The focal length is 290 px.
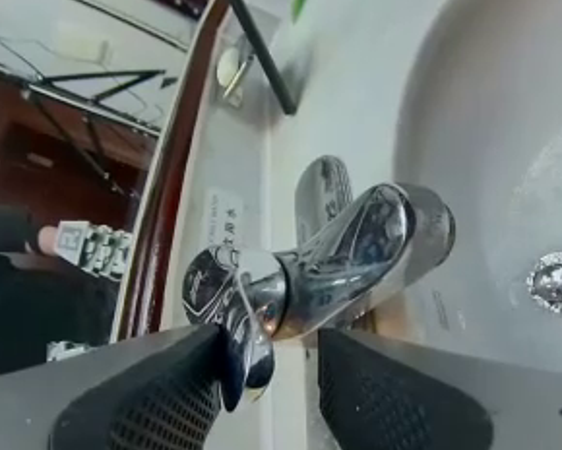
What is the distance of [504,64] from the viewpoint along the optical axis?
19.7cm

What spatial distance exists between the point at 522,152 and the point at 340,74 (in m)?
0.197

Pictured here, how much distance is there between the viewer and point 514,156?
8.65 inches

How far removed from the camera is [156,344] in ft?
0.270

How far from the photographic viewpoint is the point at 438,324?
17.4 centimetres

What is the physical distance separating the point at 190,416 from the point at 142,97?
82.6cm

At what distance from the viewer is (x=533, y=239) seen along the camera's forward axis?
222 millimetres

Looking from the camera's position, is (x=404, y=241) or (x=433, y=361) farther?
(x=404, y=241)

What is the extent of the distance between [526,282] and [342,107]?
23.7cm

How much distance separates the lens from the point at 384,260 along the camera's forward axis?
9.8 cm

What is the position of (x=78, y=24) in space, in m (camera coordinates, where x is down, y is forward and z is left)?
(-0.535, 0.582, 0.559)

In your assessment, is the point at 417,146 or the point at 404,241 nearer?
the point at 404,241

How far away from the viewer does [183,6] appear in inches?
23.76

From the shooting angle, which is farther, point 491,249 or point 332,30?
point 332,30

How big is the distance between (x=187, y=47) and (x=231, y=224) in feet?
2.209

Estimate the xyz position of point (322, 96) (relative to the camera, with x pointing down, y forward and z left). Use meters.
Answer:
(-0.144, 0.304, -0.048)

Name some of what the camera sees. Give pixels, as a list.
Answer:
- faucet handle [247,355]

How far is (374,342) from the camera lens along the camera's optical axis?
0.284 feet
